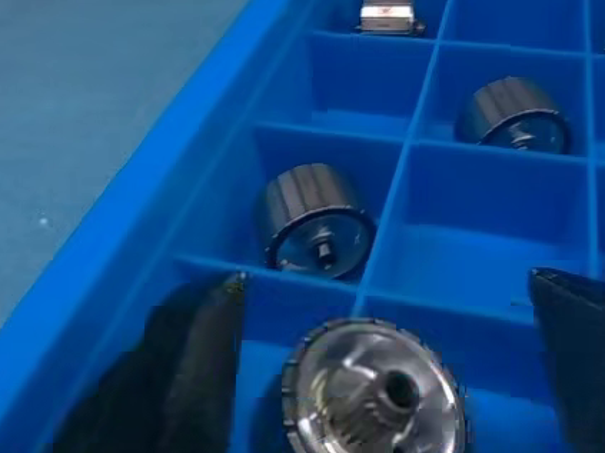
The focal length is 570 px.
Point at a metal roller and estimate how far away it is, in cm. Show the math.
Position in the image: (374, 416)
Edges: (253, 425), (466, 425)
Size in pixels = 466 - 253 = 213 px
True size: about 4.4 cm
Distance = focal length * true size / size in pixels = 570 * 4.4 / 213 = 11.8 cm
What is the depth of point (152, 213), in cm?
13.4
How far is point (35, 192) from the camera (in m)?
0.250
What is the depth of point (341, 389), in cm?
11.5
